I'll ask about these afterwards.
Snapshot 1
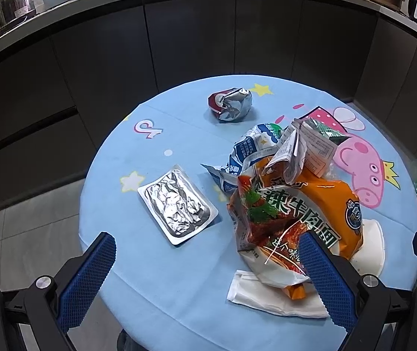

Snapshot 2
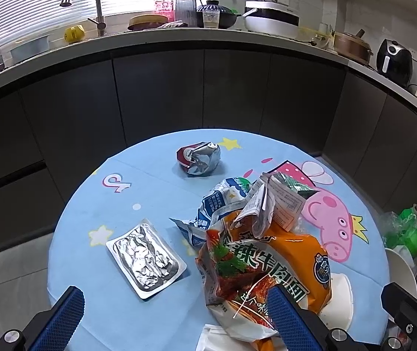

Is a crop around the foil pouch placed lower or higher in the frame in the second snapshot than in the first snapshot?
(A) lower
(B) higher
A
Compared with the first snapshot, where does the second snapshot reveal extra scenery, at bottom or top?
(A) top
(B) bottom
A
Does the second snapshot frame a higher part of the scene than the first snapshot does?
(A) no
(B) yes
B
